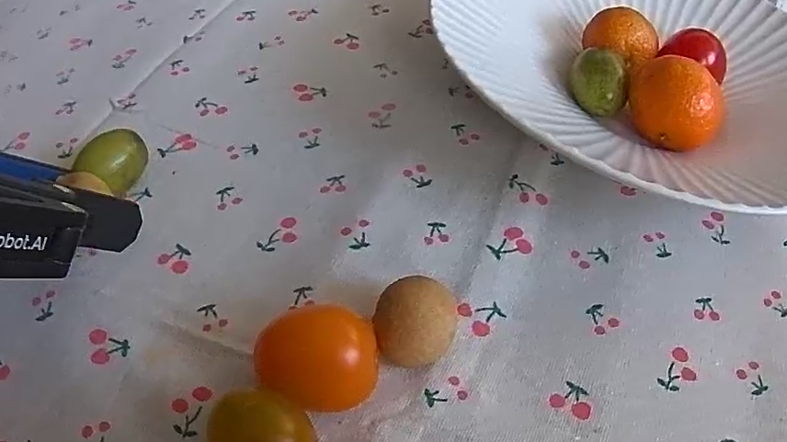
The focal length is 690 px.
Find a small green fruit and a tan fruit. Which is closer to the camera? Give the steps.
Small green fruit: pixel (598, 81), depth: about 27.5 cm
Tan fruit: pixel (416, 323), depth: about 21.1 cm
Depths: 21.1 < 27.5
Closer: tan fruit
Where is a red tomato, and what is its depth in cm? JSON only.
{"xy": [699, 51], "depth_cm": 27.7}
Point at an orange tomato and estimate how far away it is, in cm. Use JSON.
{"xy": [317, 357], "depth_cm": 19.7}
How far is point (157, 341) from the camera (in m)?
0.233
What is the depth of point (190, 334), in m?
0.234
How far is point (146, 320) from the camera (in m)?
0.239
